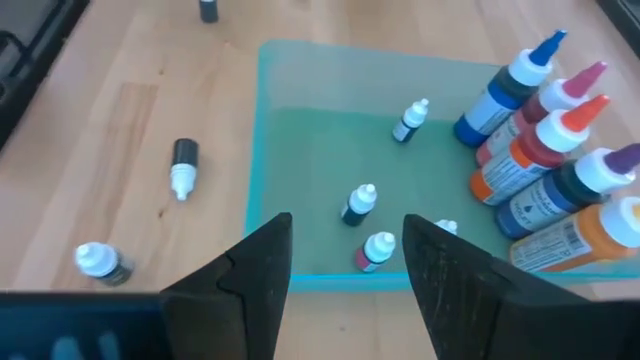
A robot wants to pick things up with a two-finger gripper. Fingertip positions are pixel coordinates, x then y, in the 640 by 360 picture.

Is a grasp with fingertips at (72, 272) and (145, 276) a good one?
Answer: Yes

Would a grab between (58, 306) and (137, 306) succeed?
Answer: No

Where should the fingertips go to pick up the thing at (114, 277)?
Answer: [[56, 303], [157, 236]]

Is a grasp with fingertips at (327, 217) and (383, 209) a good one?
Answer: Yes

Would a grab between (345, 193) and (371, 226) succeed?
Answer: Yes

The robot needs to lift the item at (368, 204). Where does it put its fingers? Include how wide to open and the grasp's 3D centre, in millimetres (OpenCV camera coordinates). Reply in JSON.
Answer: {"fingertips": [[333, 197], [377, 225]], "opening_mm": 40, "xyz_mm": [28, 25, 249]}

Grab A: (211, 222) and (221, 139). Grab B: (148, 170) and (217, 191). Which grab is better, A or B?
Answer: B

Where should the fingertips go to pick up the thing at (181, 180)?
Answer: [[159, 174], [212, 174]]

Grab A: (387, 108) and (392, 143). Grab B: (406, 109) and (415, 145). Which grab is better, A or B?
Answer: B

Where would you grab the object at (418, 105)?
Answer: [[378, 109], [438, 143]]

